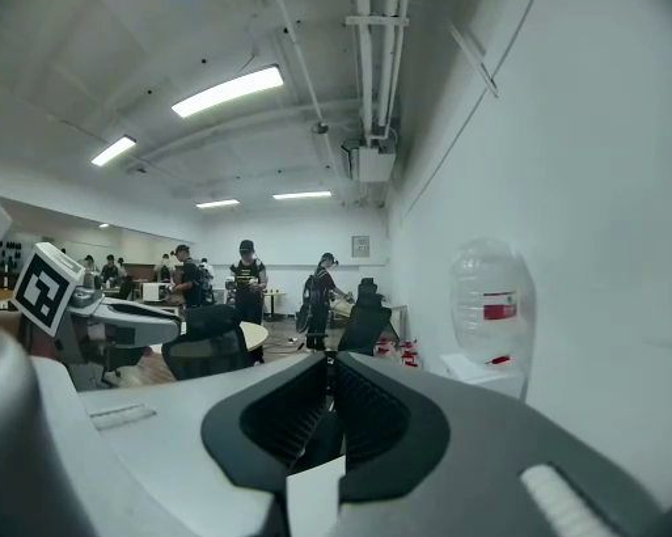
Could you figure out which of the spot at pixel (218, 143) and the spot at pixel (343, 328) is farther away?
the spot at pixel (343, 328)
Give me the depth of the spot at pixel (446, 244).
roughly 1.5 metres
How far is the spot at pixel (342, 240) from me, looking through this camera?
roughly 5.0 metres
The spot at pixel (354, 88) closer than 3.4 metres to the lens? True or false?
true
